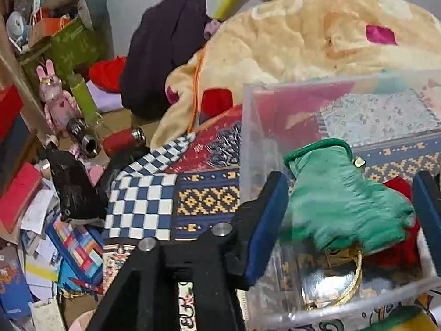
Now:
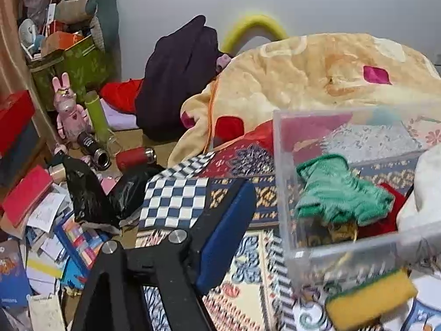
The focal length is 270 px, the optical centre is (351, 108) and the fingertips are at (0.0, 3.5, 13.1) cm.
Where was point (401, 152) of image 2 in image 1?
[415, 130]
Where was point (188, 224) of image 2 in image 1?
[153, 235]
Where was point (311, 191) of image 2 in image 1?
[299, 201]
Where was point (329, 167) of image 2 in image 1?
[325, 160]
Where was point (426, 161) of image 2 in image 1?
out of view
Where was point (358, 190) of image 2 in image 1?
[364, 197]
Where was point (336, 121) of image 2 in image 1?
[335, 91]
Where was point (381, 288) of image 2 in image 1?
out of view
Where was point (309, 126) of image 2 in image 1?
[304, 97]
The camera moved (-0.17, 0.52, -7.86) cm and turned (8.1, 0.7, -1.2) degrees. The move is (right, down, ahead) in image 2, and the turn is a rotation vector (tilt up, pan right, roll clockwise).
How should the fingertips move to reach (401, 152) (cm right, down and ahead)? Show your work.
In image 1: (415, 130)
Lens distortion: small
With the camera's turn undone = (415, 130) rotated by (-8.1, -0.7, 1.2) degrees = (412, 170)
Disparity in y = 170 - 152 = 18 px
Pixels from centre = 170 - 108 = 62 px
Depth = (focal length × move down - pixels from centre × move ahead) / disparity = (270 × 0.52 - 62 × (-7.86)) / 18 = (140.4 - (-487.32)) / 18 = 627.72 / 18 = 34.9 cm
Right of the camera ≈ 6.6 cm
Down from the camera ≈ 5.8 cm
Offset = (right, down, depth) - fingertips = (6.6, 5.8, 34.9) - (0.0, 3.5, 13.1) = (6.6, 2.3, 21.8) cm
Between the fingers? no
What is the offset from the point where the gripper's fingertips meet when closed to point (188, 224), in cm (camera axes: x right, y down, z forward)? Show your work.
In image 1: (153, 235)
Lens distortion: too large to triangulate
Estimated depth ≈ 22.1 cm
Right of the camera ≈ -16.7 cm
Down from the camera ≈ 11.8 cm
Offset = (right, down, depth) - fingertips = (-16.7, 11.8, 22.1) - (0.0, 3.5, 13.1) = (-16.7, 8.3, 9.0) cm
Between the fingers? no
